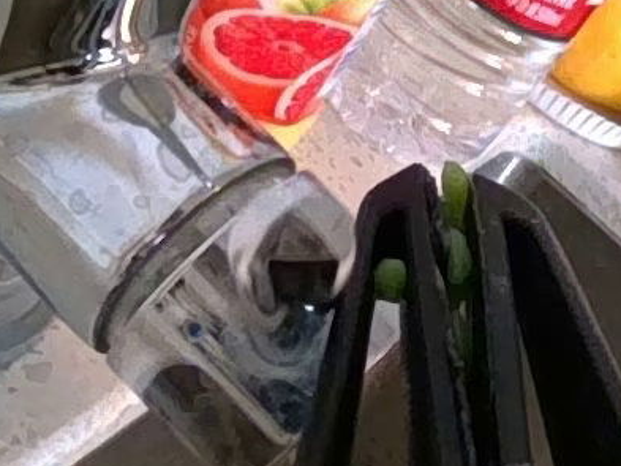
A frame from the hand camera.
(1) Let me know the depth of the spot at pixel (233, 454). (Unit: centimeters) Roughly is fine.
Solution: Somewhere near 16 centimeters.
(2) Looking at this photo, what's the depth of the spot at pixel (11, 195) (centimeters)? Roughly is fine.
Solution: It's about 17 centimeters away.
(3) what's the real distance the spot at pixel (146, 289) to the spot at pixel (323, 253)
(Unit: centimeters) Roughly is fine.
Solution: Roughly 3 centimeters in a straight line.
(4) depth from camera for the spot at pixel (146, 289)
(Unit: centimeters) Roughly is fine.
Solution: 16 centimeters from the camera.
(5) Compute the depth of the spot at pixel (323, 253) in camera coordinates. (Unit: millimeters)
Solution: 169 millimeters.
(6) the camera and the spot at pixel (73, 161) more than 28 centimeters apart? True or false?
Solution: false
